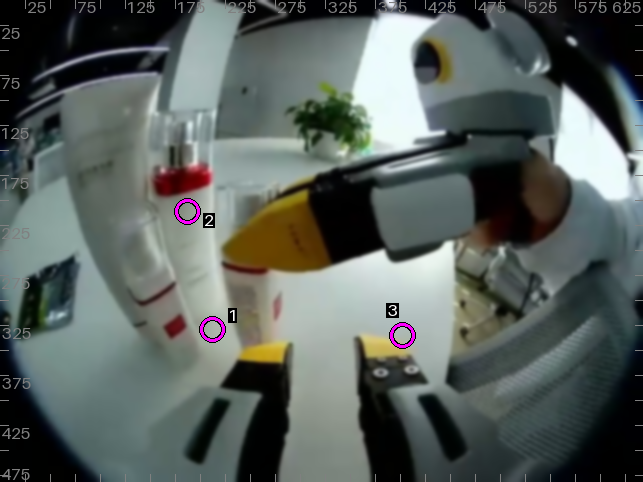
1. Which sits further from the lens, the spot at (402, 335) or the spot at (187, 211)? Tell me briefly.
Farther: the spot at (402, 335)
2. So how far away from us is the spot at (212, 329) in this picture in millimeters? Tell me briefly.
Roughly 152 mm from the viewpoint.
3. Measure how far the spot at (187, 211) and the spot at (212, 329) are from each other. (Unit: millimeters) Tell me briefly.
Approximately 107 mm.
